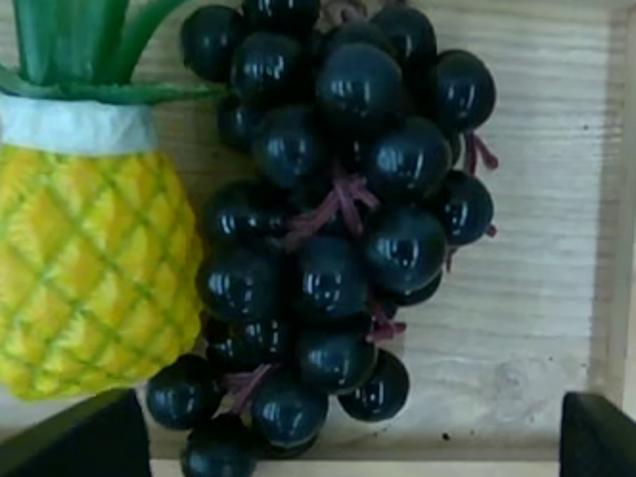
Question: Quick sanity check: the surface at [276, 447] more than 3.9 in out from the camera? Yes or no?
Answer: yes

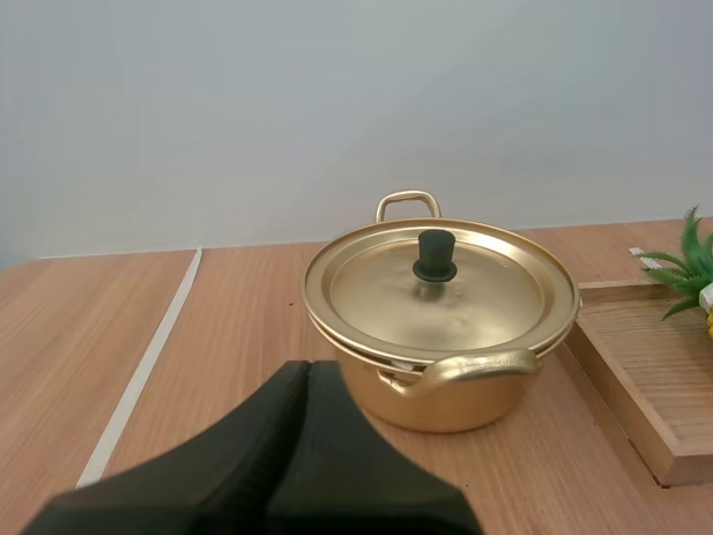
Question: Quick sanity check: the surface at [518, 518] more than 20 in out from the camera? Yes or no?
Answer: no

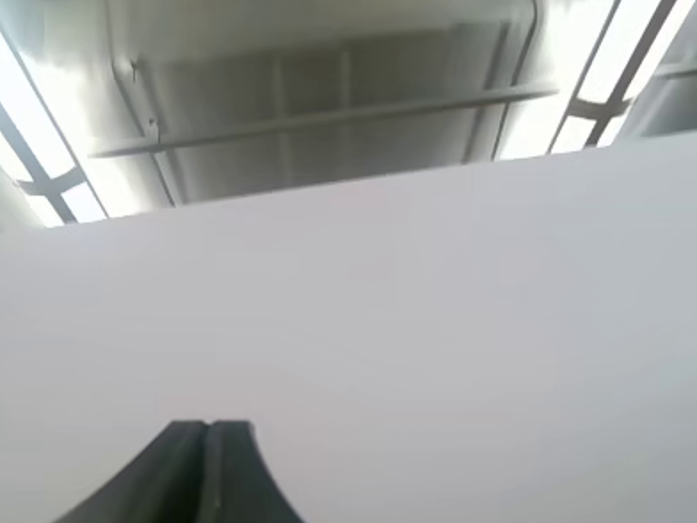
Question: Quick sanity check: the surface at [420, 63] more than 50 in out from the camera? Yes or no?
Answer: yes

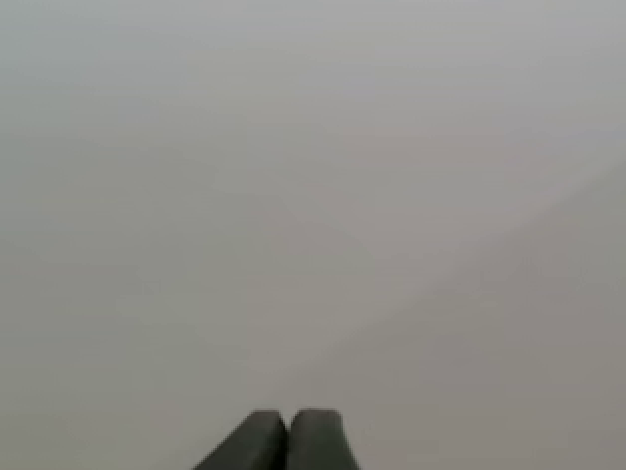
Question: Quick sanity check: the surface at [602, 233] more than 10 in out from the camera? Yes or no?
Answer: yes

